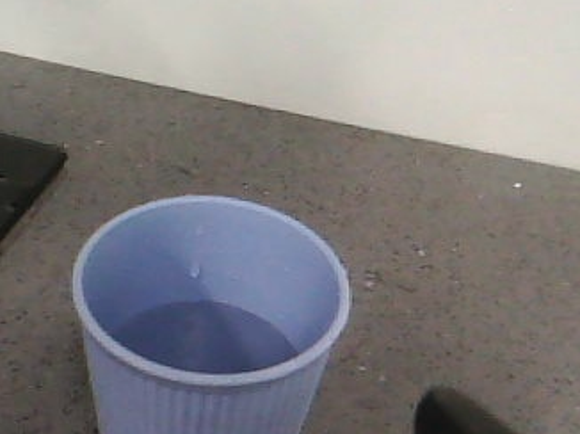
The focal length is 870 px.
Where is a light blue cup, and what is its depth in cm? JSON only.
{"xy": [203, 402], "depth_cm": 23.3}
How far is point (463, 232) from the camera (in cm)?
46.0
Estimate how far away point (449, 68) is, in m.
0.504
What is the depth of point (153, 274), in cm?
29.6
